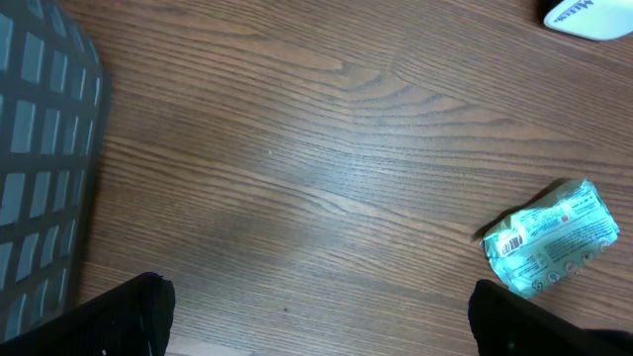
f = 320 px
I need to know whether the barcode is less than 18 cm from the hand's fingertips.
Answer: nope
In order to align with the teal snack packet, should the arm translate left or right?
Answer: right
How far must the end effector move forward until its tips are level with the teal snack packet (centimetres)?
Answer: ~19.5 cm
